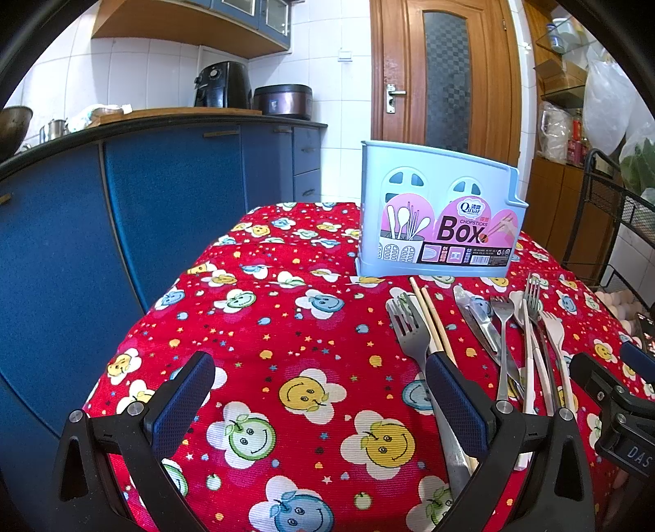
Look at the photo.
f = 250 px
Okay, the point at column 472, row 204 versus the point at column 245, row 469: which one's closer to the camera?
point at column 245, row 469

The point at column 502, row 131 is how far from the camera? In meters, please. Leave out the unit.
0.936

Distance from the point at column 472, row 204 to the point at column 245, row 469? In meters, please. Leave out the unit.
0.266

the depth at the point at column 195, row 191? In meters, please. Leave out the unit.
0.562

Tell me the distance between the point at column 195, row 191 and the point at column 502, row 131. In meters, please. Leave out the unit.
1.477

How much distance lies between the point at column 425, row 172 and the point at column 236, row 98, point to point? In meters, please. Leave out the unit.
0.961

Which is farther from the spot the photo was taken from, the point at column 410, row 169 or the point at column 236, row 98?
point at column 236, row 98

